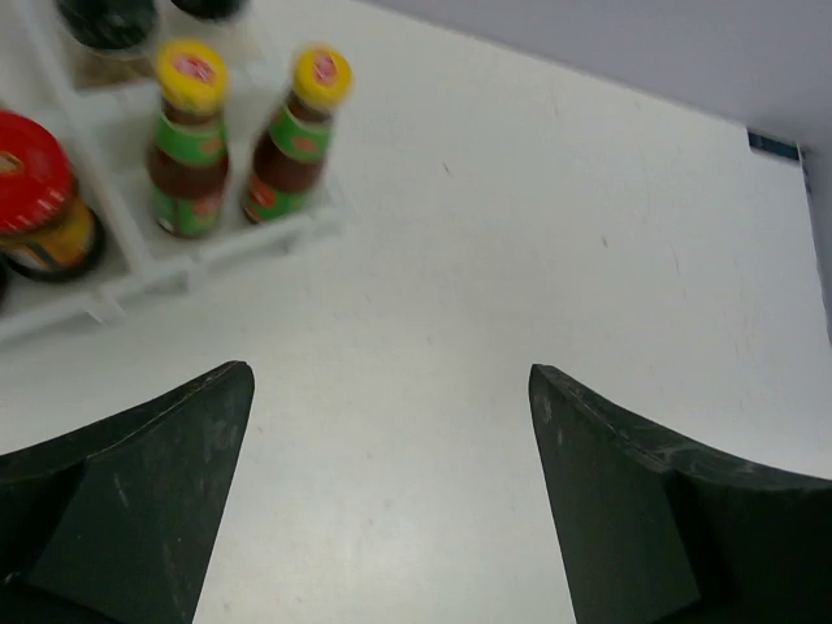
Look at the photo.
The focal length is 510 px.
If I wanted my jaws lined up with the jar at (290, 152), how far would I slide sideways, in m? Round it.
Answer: left 0.07
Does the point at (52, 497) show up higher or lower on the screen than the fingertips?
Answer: lower
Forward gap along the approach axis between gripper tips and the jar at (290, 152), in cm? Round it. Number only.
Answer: 21
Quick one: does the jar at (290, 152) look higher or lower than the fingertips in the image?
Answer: higher
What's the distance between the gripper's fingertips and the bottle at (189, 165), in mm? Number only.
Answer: 225
